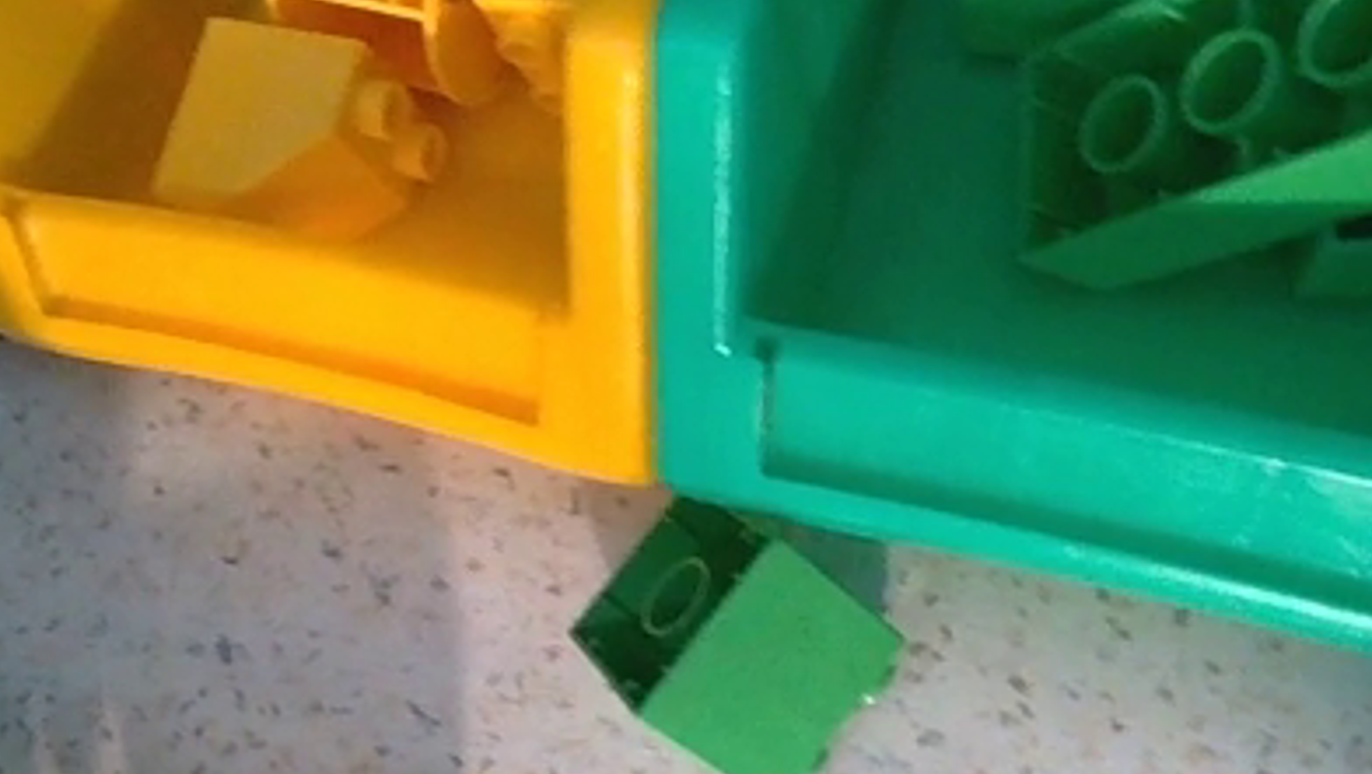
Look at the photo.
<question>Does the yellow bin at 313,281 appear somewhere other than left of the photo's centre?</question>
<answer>no</answer>
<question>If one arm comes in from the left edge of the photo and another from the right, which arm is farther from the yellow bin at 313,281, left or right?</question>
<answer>right</answer>
